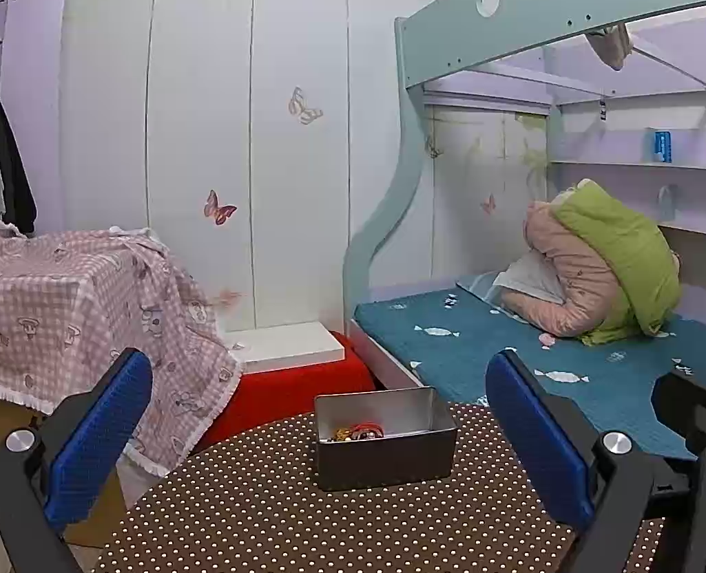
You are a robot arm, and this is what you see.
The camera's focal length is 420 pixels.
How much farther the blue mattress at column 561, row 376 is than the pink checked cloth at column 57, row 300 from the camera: 41.1 centimeters.
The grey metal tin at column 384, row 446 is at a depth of 39.1 centimeters.
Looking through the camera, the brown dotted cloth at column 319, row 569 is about 30.1 centimeters away.
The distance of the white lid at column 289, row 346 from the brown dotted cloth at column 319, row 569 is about 121.5 centimeters.
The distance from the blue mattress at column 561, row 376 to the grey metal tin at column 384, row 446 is 94.5 centimeters.
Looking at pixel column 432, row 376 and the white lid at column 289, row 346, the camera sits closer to pixel column 432, row 376.
